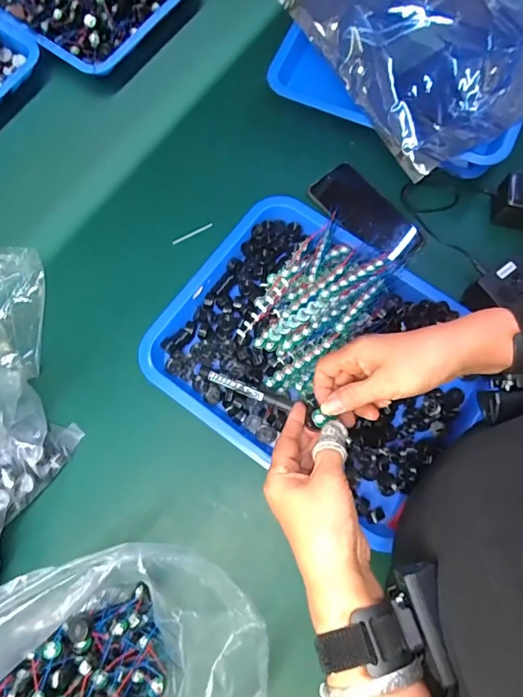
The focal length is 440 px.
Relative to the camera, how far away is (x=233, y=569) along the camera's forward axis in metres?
0.485

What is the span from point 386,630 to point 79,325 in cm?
51.2

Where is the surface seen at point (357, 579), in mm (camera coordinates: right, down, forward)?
(63, 151, 291)

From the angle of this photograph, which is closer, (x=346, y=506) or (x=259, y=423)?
(x=346, y=506)

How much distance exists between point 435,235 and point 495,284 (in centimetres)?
10.2

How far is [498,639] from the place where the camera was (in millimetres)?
220

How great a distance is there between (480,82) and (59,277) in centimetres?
61.1

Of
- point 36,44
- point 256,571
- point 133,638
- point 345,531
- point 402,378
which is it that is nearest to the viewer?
point 345,531

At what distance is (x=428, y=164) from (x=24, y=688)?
70.4 centimetres

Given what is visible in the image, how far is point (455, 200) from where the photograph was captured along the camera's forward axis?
2.030 ft

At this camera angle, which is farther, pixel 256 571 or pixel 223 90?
pixel 223 90

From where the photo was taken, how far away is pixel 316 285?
1.739 feet

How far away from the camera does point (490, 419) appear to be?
1.220 ft

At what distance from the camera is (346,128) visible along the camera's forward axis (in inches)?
25.20

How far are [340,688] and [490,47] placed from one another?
0.689m

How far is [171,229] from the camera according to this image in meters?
0.687

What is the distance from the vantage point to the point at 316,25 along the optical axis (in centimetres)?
59.8

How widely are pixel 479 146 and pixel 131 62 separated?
53.3cm

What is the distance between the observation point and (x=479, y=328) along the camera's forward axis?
351 millimetres

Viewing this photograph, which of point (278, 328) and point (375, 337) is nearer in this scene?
point (375, 337)

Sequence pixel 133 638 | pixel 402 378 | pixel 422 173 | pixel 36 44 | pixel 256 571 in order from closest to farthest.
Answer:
pixel 402 378 → pixel 133 638 → pixel 256 571 → pixel 422 173 → pixel 36 44

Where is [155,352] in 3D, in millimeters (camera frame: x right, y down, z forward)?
(-130, 5, 545)

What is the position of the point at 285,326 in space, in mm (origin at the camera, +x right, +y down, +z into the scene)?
(27, -25, 517)
